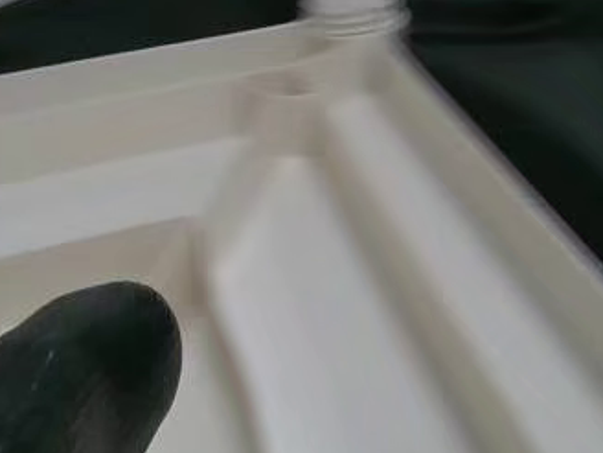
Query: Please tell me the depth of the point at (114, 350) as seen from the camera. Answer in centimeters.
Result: 7.8
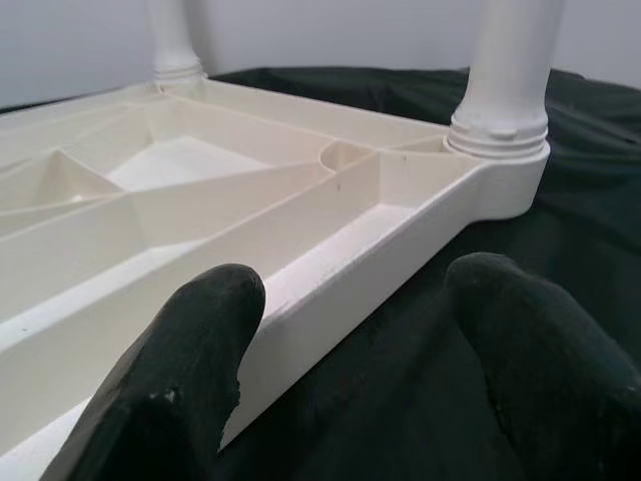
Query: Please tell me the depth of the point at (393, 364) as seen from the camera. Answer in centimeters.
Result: 15.3
